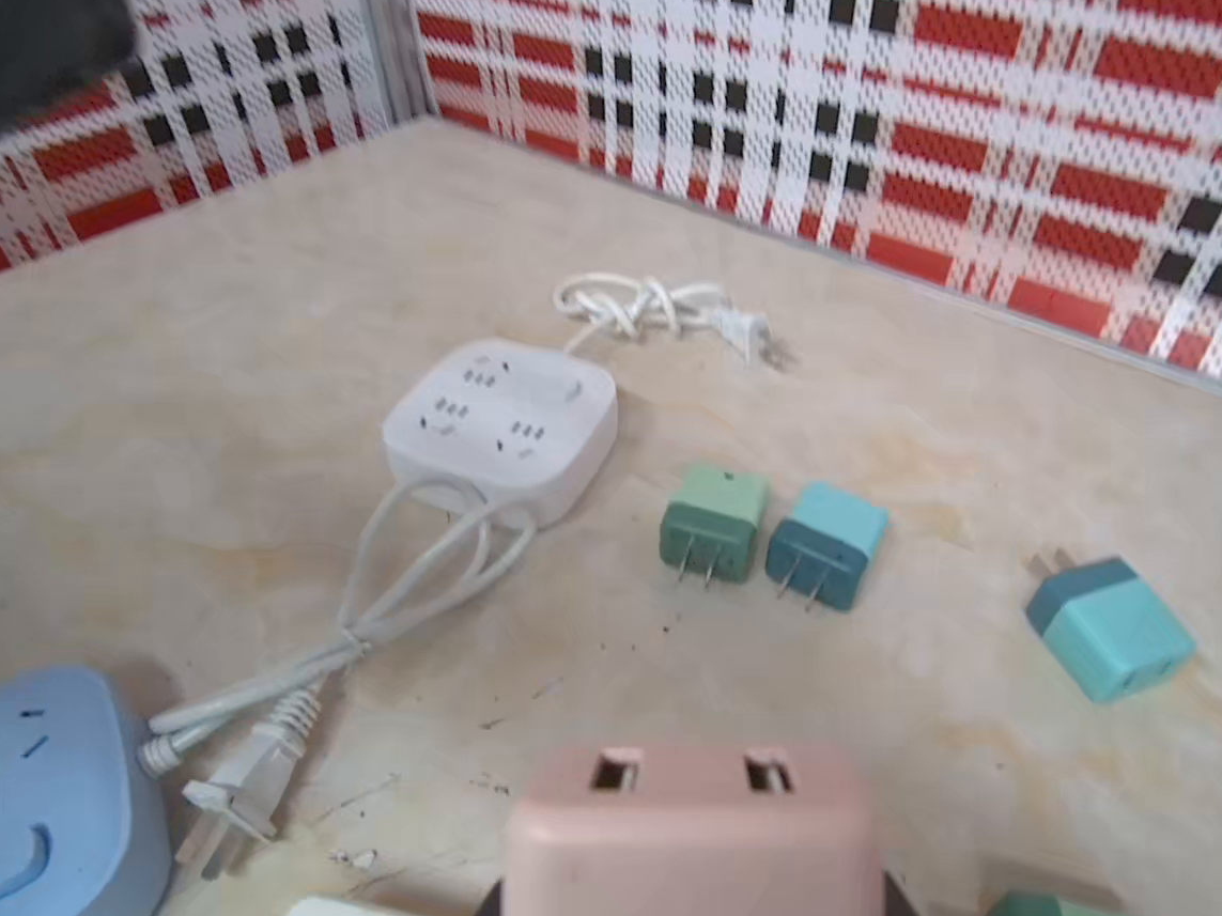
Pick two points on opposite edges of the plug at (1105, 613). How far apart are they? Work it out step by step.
Actual size ≈ 4.5 cm
Edge pixels: (1055, 655), (1145, 582)
Size in pixels = √((1145 - 1055)² + (655 - 582)²) = 116 px
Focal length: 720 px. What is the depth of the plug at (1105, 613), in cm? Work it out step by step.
Distance from the camera = focal length × actual size / size in pixels = 720 × 4.5 / 116 = 27.9 cm
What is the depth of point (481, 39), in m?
0.672
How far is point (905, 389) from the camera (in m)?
0.427
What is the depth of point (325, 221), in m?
0.548
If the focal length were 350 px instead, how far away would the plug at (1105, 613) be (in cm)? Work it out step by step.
Distance from the camera = focal length × actual size / size in pixels = 350 × 4.5 / 116 = 13.6 cm
